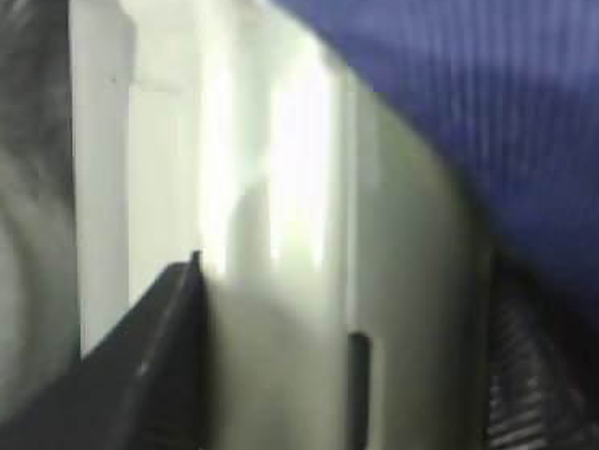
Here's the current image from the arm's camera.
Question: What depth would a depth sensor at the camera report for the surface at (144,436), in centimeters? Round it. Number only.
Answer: 8

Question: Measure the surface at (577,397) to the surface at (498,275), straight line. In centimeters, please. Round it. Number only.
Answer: 3

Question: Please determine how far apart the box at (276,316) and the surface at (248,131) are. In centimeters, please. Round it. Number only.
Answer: 2

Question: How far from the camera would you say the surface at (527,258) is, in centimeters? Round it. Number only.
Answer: 9

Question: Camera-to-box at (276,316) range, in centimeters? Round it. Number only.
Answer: 9

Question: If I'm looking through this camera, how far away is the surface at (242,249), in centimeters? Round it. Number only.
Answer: 9

